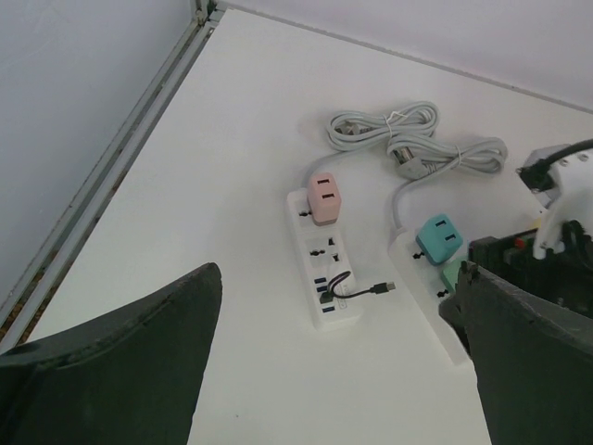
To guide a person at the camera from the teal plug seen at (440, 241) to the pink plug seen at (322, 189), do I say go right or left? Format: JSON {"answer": "left"}
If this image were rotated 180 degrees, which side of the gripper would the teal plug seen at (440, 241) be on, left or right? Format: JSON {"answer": "left"}
